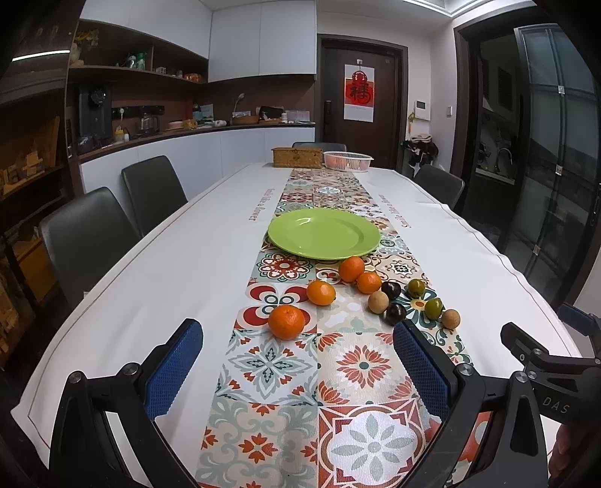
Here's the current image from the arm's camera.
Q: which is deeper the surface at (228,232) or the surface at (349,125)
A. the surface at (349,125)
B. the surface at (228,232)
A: A
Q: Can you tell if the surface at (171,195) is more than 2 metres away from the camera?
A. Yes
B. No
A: B
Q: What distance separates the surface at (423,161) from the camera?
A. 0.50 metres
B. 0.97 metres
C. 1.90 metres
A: C
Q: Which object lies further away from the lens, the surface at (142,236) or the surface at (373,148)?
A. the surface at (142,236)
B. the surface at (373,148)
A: B
